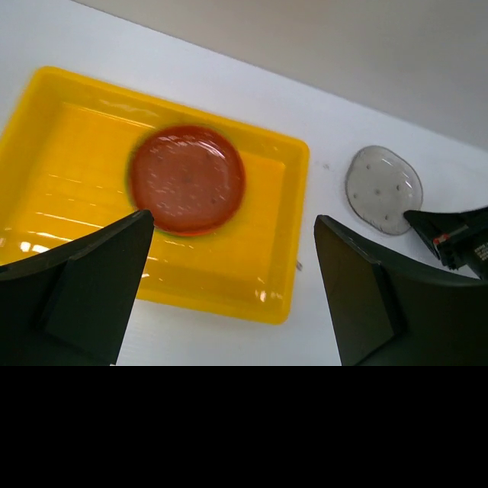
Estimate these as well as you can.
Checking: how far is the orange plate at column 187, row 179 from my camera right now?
38.8 centimetres
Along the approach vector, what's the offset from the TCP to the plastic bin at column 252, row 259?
10.5 centimetres
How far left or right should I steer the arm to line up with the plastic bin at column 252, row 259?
1.6 centimetres to the right
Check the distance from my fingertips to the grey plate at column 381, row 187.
43.6 centimetres
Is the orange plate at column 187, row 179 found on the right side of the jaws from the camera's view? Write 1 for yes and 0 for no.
0
